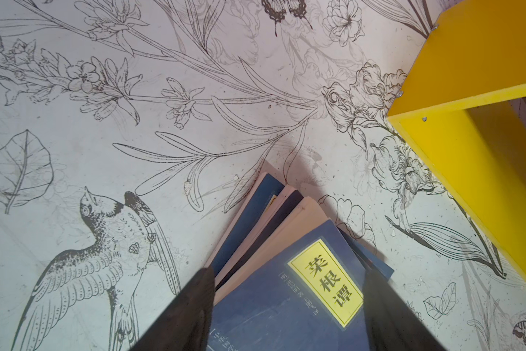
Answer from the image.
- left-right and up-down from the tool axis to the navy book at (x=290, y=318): 0.004 meters to the right / 0.118 meters down.
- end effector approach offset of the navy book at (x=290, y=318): 0.057 meters.
